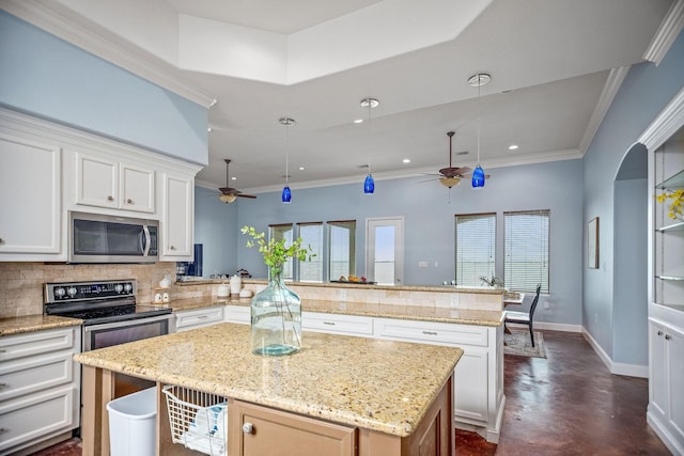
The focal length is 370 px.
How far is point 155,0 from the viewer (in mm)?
2645

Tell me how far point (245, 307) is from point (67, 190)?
1843 millimetres

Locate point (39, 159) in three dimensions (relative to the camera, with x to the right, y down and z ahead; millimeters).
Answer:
(-2041, -461, 2465)

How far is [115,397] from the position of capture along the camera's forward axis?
1520 mm

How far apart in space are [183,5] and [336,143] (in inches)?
128

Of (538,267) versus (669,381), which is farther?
(538,267)

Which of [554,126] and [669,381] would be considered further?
[554,126]

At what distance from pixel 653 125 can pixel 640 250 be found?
6.16 ft

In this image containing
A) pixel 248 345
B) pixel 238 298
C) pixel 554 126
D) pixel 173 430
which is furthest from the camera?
pixel 554 126

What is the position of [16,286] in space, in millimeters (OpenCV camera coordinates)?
(-2368, 428, 2662)

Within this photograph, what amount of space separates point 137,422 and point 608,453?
2873 millimetres

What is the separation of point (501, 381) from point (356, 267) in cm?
506

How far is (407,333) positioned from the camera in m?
2.86

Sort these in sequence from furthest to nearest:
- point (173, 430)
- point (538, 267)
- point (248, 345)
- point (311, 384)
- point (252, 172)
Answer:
1. point (252, 172)
2. point (538, 267)
3. point (248, 345)
4. point (173, 430)
5. point (311, 384)

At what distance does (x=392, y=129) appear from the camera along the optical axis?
5105 mm

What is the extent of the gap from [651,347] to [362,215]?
559cm

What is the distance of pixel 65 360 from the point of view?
2477 millimetres

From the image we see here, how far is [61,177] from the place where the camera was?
258 cm

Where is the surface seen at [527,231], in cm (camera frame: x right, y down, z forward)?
(329, 6, 649)

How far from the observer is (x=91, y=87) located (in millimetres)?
2623

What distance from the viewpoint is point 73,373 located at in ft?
8.28

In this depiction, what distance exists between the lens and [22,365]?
7.47 ft

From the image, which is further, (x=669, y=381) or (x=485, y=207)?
(x=485, y=207)
